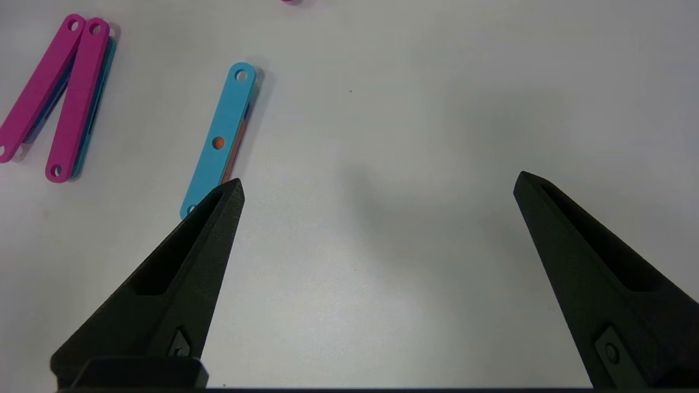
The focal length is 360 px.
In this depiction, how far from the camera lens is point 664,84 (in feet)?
0.72

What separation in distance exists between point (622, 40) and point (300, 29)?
0.706ft

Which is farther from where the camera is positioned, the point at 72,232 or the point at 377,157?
the point at 72,232

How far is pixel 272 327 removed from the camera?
23.6 cm

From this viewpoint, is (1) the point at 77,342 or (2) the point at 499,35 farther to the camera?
(2) the point at 499,35

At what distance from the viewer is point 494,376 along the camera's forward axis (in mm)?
213

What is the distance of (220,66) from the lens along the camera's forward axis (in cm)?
26.3

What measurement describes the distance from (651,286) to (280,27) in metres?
0.26

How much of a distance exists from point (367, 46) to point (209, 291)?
210 millimetres

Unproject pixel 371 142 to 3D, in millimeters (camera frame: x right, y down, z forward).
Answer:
(13, -40, 241)

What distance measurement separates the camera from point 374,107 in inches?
9.60

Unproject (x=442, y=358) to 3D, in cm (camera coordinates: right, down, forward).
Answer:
(5.6, 9.7, 21.9)

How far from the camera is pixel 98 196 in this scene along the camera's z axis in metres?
0.27

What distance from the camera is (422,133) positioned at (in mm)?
237

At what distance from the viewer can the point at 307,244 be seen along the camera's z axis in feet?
0.79

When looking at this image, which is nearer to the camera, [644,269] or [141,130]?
[644,269]

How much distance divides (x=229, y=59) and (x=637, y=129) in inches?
11.01

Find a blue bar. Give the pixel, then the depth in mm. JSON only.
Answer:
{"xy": [221, 136], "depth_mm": 244}
